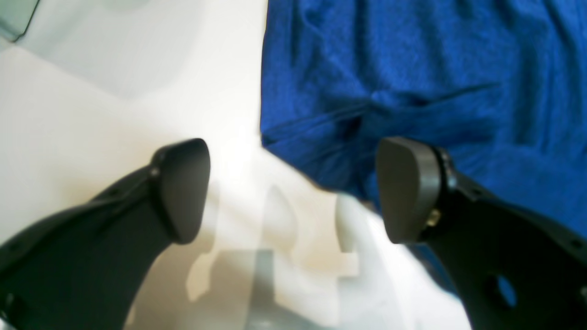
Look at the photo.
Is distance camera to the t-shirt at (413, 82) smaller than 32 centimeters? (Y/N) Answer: Y.
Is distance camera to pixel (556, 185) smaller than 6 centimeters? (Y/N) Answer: N.
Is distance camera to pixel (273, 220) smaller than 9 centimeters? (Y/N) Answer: N.
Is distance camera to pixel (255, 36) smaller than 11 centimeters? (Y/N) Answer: N.
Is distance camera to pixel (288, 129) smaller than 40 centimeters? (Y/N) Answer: Y.
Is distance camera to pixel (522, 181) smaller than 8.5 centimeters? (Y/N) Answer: N.
